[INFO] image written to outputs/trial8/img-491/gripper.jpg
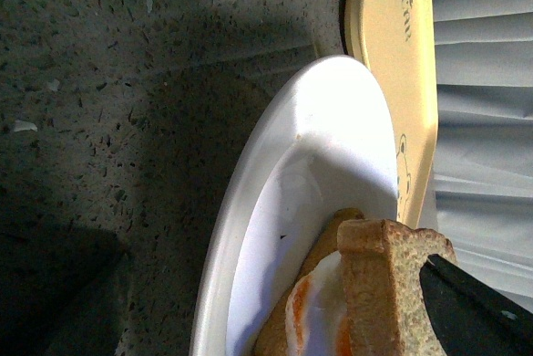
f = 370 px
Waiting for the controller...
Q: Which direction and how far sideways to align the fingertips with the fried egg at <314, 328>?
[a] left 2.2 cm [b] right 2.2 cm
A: [b] right 2.2 cm
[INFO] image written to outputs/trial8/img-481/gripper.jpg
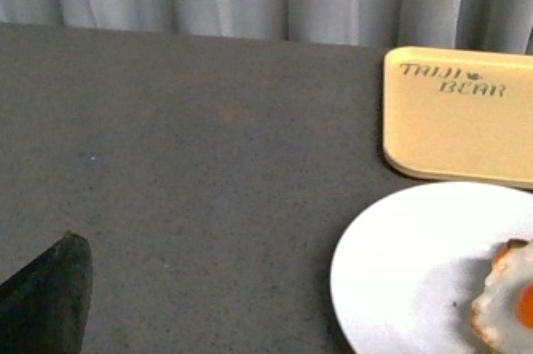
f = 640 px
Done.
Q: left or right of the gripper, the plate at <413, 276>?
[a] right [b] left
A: [a] right
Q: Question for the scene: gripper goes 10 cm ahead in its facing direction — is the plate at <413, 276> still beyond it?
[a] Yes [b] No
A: [a] Yes
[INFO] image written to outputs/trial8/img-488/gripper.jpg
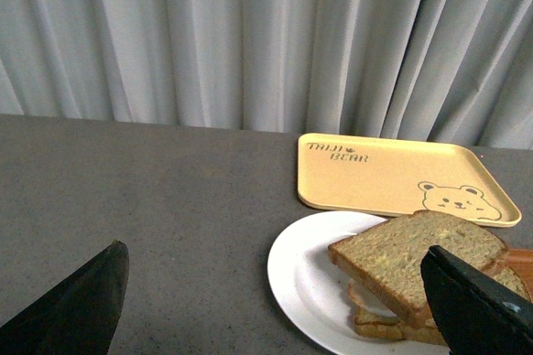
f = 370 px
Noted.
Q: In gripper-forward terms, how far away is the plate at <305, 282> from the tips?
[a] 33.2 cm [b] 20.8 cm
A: [b] 20.8 cm
